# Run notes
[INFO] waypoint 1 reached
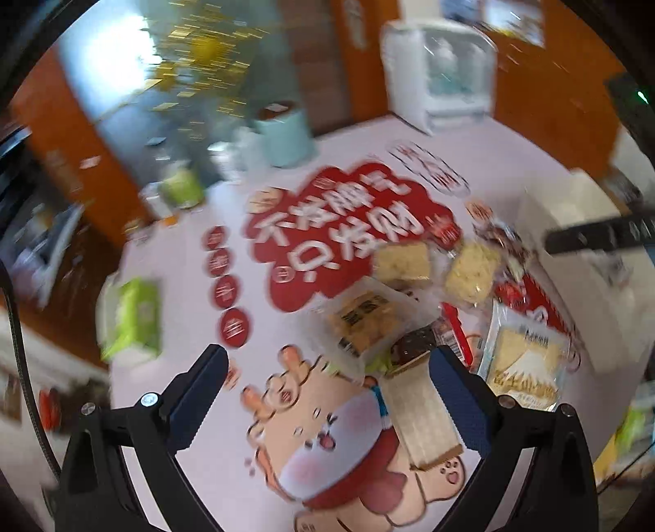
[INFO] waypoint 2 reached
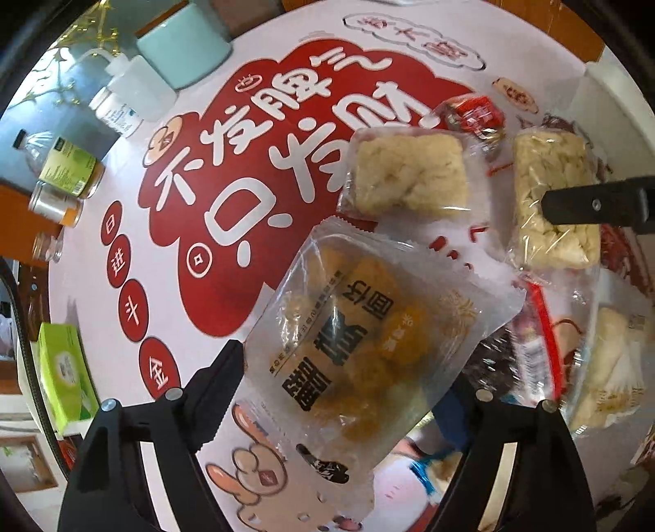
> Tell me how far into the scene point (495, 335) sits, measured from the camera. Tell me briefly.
Somewhere near 11.7 centimeters.
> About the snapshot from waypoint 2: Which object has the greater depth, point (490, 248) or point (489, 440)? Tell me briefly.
That's point (490, 248).
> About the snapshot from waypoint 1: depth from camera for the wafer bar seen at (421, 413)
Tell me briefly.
Roughly 20.6 centimeters from the viewpoint.
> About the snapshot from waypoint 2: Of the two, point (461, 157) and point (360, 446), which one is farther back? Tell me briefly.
point (461, 157)
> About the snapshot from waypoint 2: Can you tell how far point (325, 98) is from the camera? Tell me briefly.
Looks like 18.7 centimeters.
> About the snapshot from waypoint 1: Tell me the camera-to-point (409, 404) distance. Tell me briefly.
Around 21.1 centimeters.
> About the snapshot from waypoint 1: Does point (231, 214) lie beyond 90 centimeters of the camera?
No
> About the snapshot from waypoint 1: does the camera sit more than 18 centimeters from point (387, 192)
Yes
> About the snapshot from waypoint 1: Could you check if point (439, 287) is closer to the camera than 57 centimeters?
Yes
